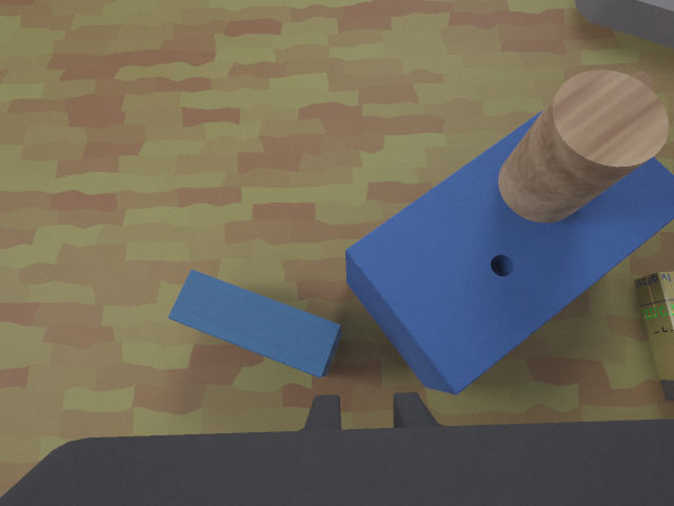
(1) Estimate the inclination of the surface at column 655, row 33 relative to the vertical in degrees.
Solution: 0
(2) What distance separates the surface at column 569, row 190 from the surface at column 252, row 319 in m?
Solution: 0.121
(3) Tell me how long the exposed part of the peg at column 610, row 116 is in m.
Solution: 0.043
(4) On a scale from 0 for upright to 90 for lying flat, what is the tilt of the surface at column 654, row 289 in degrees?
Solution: 0
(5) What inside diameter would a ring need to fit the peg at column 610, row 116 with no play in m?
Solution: 0.031
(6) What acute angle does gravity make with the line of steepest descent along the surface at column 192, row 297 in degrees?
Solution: 90
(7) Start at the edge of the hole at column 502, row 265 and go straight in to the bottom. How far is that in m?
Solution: 0.014
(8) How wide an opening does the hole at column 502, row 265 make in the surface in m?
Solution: 0.008
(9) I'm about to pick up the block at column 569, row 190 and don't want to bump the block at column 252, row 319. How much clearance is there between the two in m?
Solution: 0.017
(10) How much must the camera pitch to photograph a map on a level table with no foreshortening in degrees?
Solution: 16
